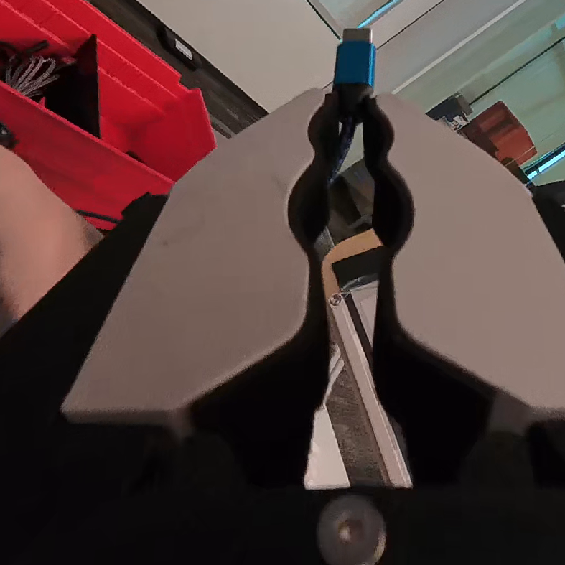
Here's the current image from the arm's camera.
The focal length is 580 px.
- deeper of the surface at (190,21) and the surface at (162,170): The surface at (190,21).
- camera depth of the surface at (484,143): 160.8 inches.
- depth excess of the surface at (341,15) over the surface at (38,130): 116.5 inches.
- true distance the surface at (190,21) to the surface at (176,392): 135.6 inches.
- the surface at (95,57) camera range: 22.9 inches.
